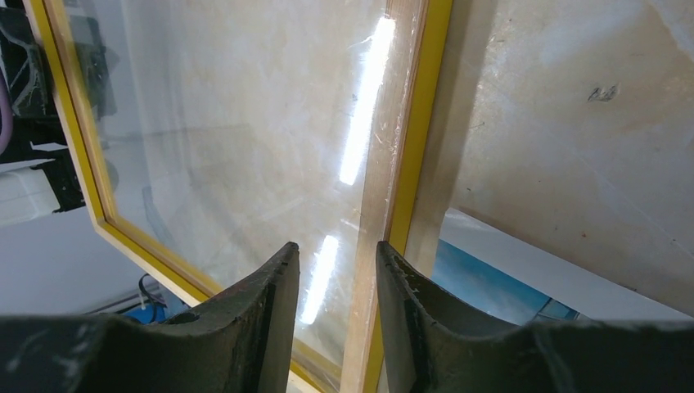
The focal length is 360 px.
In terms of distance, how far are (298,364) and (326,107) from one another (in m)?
0.197

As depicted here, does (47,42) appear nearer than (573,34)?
No

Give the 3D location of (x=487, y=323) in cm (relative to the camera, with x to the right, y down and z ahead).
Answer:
(2.7, 2.4, 6.8)

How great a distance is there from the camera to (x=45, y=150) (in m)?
0.403

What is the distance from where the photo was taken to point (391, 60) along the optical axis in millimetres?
116

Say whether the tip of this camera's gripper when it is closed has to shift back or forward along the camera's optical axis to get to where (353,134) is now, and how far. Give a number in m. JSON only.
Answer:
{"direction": "forward", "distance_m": 0.027}

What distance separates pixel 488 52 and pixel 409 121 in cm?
3.3

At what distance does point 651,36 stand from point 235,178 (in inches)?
11.24

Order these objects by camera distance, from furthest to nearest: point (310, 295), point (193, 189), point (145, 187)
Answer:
1. point (145, 187)
2. point (193, 189)
3. point (310, 295)

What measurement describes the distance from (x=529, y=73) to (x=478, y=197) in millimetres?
46

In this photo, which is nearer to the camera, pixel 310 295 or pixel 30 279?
pixel 310 295

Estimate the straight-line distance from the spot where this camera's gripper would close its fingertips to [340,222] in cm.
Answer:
5.6

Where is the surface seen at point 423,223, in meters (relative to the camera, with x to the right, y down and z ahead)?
(0.034, 0.011, 0.156)

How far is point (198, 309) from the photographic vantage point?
0.080 metres

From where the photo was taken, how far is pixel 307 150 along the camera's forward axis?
211 mm

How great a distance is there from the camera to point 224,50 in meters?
0.261

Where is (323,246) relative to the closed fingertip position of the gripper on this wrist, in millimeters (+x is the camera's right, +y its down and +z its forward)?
(-11, 10, 77)

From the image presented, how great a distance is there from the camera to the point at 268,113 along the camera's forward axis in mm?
236

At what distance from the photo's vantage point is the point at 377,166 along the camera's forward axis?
13.3cm

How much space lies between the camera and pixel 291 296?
11.9 cm

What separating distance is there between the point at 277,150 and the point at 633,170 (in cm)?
19.4

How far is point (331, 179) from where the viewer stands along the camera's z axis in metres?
0.200

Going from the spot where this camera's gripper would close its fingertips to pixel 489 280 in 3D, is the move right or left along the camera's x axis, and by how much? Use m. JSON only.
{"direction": "right", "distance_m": 0.059}

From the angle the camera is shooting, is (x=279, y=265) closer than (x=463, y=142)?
Yes

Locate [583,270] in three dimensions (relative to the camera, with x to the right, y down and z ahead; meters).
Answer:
(0.074, 0.022, 0.110)

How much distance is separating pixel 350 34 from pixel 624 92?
0.109 m

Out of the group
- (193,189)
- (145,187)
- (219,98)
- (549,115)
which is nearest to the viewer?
(549,115)
